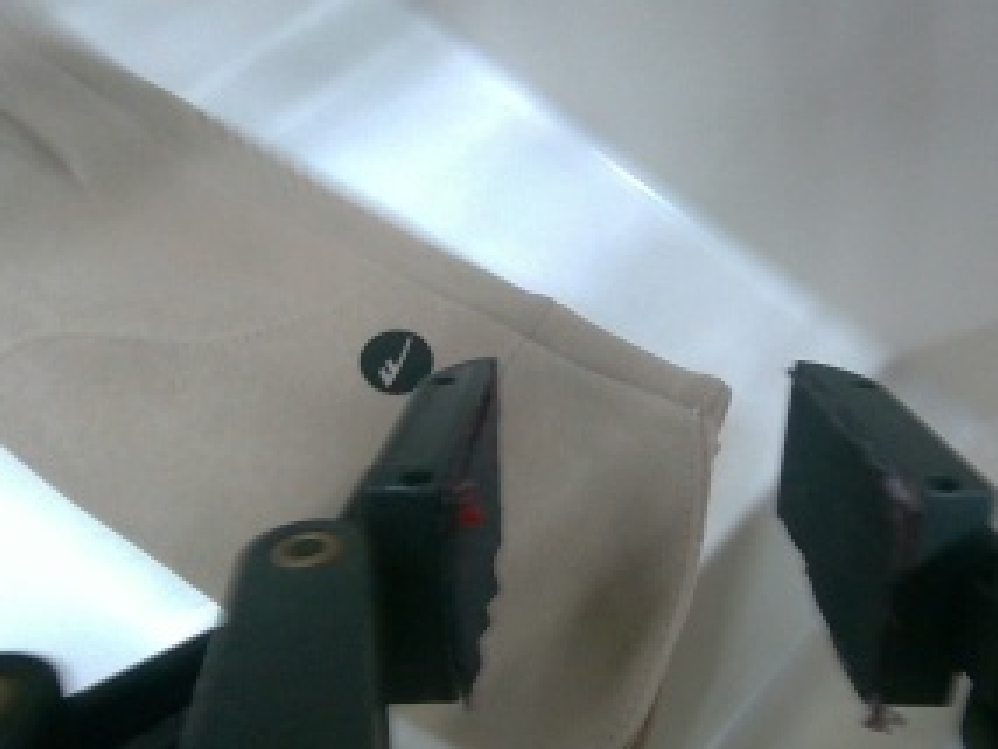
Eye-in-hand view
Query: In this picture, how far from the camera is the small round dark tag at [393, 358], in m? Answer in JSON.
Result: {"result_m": 0.174}
